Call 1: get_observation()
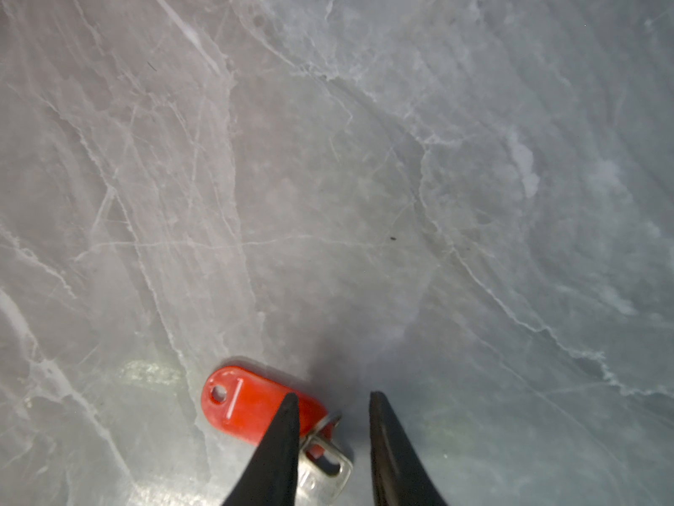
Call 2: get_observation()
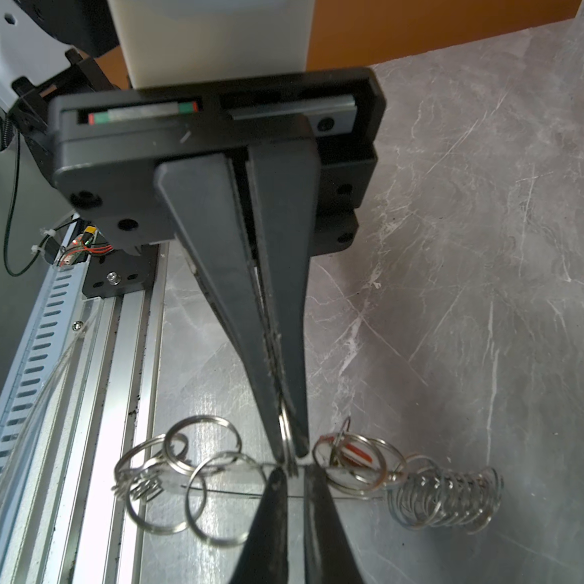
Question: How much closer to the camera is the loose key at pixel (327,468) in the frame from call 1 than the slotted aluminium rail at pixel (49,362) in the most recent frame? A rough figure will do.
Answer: 20 cm

